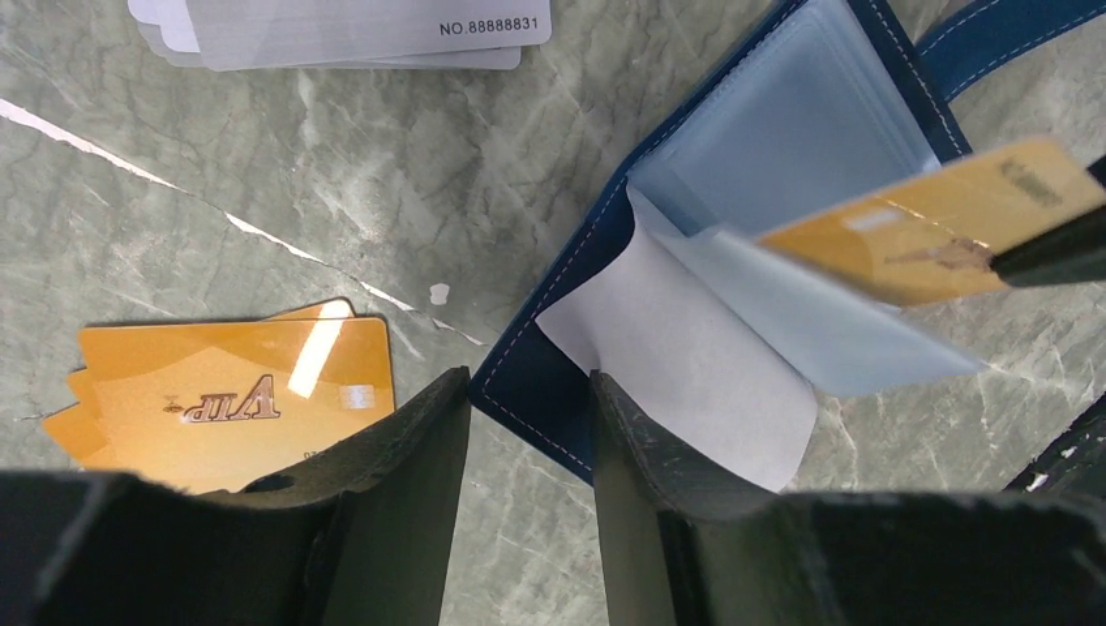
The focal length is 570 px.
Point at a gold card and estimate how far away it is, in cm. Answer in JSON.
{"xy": [228, 398], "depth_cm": 17.3}
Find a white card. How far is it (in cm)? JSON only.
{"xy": [254, 33], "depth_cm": 13.5}
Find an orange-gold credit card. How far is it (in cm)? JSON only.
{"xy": [908, 241], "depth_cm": 11.2}
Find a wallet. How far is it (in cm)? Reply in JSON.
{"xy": [724, 331], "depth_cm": 15.4}
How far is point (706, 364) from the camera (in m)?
0.153
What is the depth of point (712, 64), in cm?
15.8
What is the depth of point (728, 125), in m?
0.156
